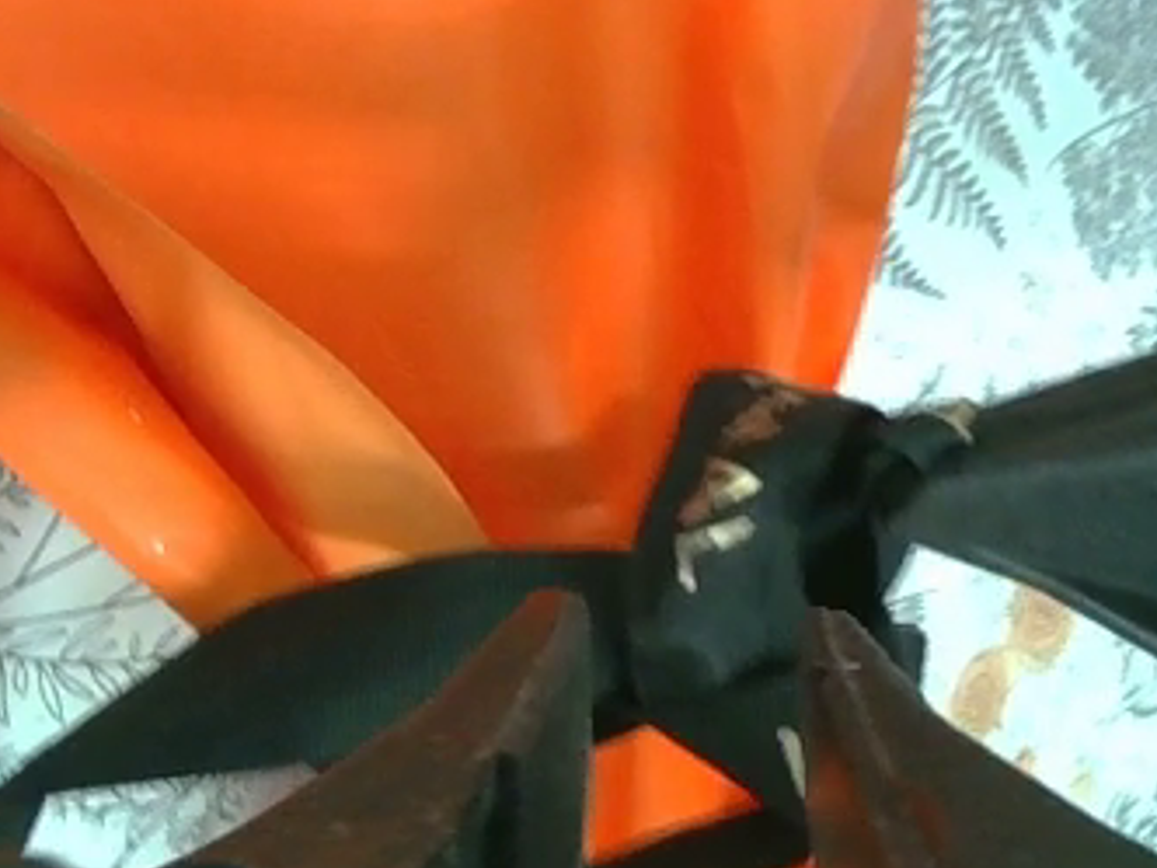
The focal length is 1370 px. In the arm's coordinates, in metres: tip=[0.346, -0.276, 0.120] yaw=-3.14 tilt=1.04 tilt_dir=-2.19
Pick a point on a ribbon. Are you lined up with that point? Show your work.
Ribbon: pixel (277, 698)
Where the gripper would land if it went straight down: (452, 573)
Error right in the picture ~ -0.021 m
Error up in the picture ~ -0.015 m
Picture right, in the arm's axes = (cos(yaw), sin(yaw)) = (cos(-3.14), sin(-3.14)) = (-1.000, -0.002)
Picture up, in the arm's axes = (-sin(yaw), cos(yaw)) = (0.002, -1.000)
Move = error right * picture right + error up * picture up = -0.021 * (-1.000, -0.002) + (-0.015) * (0.002, -1.000) = (0.021, 0.015) m
Target = tip + move = (0.346, -0.276) + (0.021, 0.015) = (0.367, -0.261) m
Distance to move = sqrt(0.021**2 + 0.015**2) = 0.026 m
Lined up (within 0.02 m)? 0.026 >= 0.02, so no
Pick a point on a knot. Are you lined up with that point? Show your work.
Knot: pixel (733, 517)
Where the gripper would land if it went straight down: (452, 573)
Error right in the picture ~ 0.020 m
Error up in the picture ~ 0.009 m
Picture right, in the arm's axes = (cos(yaw), sin(yaw)) = (cos(-3.14), sin(-3.14)) = (-1.000, -0.002)
Picture up, in the arm's axes = (-sin(yaw), cos(yaw)) = (0.002, -1.000)
Move = error right * picture right + error up * picture up = 0.020 * (-1.000, -0.002) + 0.009 * (0.002, -1.000) = (-0.020, -0.009) m
Target = tip + move = (0.346, -0.276) + (-0.020, -0.009) = (0.326, -0.285) m
Distance to move = sqrt((-0.020)**2 + (-0.009)**2) = 0.022 m
Lined up (within 0.02 m)? 0.022 >= 0.02, so no
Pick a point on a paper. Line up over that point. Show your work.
Paper: pixel (381, 1)
Where the gripper would land if it went straight down: (452, 573)
Error right in the picture ~ 0.003 m
Error up in the picture ~ 0.078 m
Picture right, in the arm's axes = (cos(yaw), sin(yaw)) = (cos(-3.14), sin(-3.14)) = (-1.000, -0.002)
Picture up, in the arm's axes = (-sin(yaw), cos(yaw)) = (0.002, -1.000)
Move = error right * picture right + error up * picture up = 0.003 * (-1.000, -0.002) + 0.078 * (0.002, -1.000) = (-0.003, -0.078) m
Target = tip + move = (0.346, -0.276) + (-0.003, -0.078) = (0.343, -0.354) m
Distance to move = sqrt((-0.003)**2 + (-0.078)**2) = 0.078 m
Lined up already (within 0.02 m)? 0.078 >= 0.02, so no
